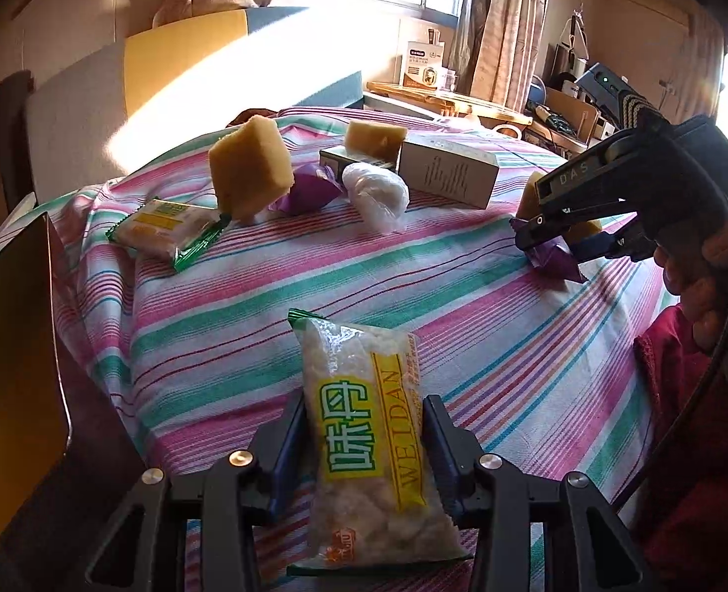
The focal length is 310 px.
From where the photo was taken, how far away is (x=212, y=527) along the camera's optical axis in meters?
0.046

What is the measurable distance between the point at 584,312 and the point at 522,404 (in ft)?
0.358

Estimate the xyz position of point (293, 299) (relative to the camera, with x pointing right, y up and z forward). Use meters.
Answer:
(-0.039, -0.002, 0.167)

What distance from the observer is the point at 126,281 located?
17.2 centimetres

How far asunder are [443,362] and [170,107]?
955 millimetres

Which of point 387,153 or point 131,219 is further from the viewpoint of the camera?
point 387,153

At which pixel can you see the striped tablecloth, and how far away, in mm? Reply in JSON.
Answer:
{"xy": [217, 332], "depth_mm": 143}

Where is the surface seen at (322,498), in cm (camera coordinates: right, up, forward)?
(-1.4, -6.5, 8.2)

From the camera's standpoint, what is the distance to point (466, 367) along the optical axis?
5.62 inches

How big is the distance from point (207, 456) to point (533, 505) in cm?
11.3

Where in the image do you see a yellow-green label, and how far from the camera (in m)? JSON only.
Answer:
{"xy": [371, 437], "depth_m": 0.093}

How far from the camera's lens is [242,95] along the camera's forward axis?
2.346 ft

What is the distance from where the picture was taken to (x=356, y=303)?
0.553 feet

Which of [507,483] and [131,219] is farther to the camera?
[131,219]

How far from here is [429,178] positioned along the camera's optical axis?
288mm

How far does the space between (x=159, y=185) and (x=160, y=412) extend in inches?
12.01

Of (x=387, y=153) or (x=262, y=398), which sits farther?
(x=387, y=153)

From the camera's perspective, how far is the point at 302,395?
10.7cm

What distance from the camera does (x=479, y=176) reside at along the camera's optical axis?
0.882 feet
